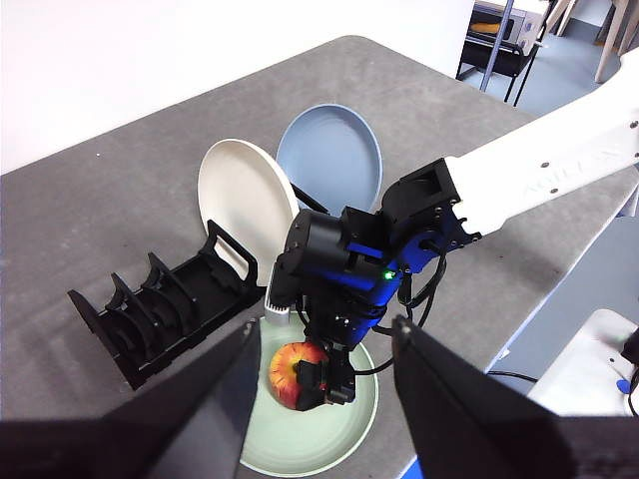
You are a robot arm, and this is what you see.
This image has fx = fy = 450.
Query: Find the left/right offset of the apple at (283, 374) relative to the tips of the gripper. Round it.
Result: Left 5 cm
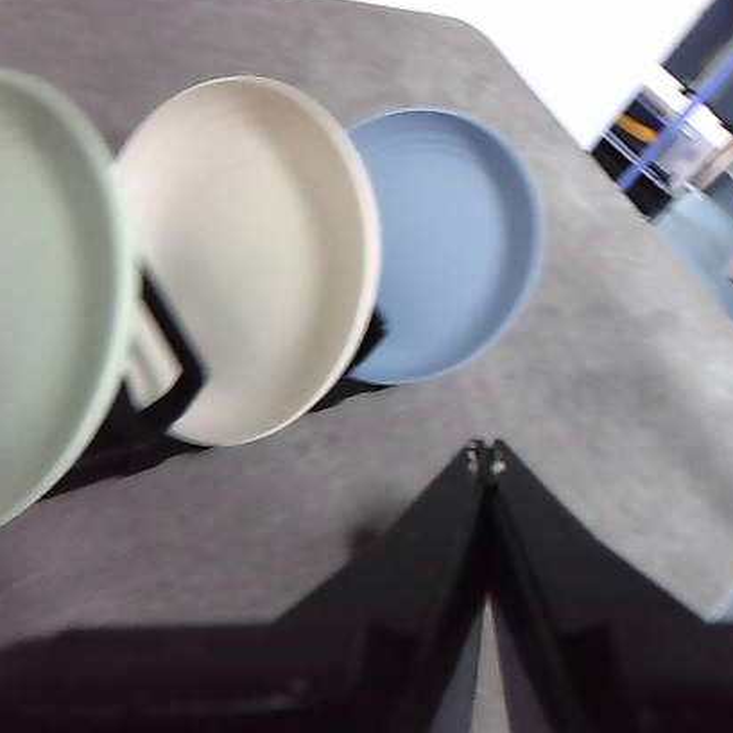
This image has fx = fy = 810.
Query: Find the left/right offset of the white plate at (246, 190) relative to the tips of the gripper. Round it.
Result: Left 14 cm
